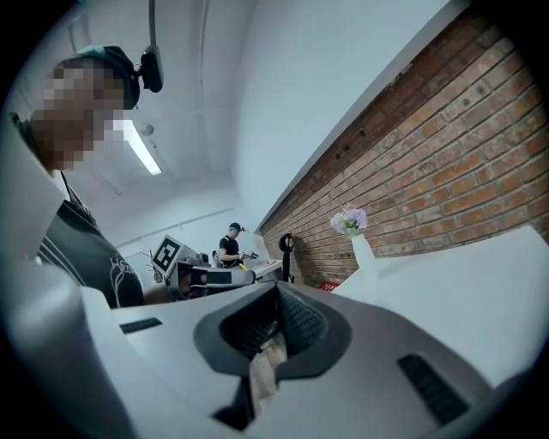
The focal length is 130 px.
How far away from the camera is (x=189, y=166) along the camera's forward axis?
2440 millimetres

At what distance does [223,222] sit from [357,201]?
2707mm

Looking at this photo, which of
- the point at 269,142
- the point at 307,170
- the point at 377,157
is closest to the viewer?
the point at 377,157

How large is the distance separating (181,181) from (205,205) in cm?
94.4

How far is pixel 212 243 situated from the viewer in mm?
2626

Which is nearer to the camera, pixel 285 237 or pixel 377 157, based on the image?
pixel 377 157

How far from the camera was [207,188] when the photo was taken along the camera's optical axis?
2.905 meters

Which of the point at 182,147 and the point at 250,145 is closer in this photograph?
the point at 250,145

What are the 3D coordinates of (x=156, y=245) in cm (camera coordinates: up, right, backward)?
(-57.8, -263.0, -225.0)

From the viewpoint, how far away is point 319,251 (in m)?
1.118

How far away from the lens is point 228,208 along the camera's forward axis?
2.916 metres

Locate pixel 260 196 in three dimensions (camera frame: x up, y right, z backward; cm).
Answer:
(29.8, -19.5, -166.8)

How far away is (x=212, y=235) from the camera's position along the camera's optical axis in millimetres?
2670

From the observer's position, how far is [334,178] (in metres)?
0.749

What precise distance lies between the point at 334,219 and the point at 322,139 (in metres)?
0.419

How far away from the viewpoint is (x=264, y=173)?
52.17 inches

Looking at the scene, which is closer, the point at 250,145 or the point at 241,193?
the point at 250,145

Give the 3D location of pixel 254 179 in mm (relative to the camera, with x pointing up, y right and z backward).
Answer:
(541, -283, -1695)

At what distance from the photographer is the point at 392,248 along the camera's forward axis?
52.3 centimetres

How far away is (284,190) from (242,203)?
2064 mm

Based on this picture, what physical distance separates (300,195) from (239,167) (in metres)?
1.539

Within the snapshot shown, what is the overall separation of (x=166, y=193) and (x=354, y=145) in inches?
144.75

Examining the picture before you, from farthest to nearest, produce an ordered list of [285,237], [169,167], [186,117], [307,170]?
[169,167] → [186,117] → [285,237] → [307,170]
